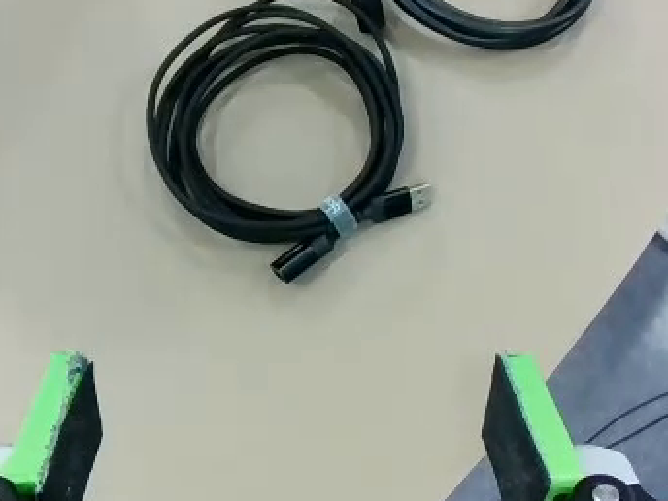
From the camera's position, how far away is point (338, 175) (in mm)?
374

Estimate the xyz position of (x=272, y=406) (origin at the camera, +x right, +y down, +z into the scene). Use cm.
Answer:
(-3.0, 7.9, 34.8)

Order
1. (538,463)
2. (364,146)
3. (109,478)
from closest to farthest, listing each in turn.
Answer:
(538,463), (109,478), (364,146)

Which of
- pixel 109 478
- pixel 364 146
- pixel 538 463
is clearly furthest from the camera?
pixel 364 146

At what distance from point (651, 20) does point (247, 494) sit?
36.1cm

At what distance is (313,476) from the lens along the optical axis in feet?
1.117

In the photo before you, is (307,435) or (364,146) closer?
(307,435)

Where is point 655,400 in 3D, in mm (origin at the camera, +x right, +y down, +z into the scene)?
(600, 286, 1197)

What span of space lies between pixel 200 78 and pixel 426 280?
0.165 m

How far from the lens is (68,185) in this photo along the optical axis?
1.235 feet

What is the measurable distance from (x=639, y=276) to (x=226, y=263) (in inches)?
42.84

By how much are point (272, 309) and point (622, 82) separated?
240 millimetres

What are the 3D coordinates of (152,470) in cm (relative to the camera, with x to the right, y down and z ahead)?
(-9.2, 11.5, 34.2)

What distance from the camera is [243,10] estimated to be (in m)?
0.376

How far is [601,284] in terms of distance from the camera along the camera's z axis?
14.10 inches

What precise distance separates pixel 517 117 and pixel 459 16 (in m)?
0.066

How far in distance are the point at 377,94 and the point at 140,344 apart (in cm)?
18.2

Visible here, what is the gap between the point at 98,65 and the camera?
0.392 metres

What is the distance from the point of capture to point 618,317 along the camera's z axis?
1.231m

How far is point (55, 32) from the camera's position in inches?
15.69

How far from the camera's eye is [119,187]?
0.375 metres

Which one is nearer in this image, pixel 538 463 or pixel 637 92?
pixel 538 463
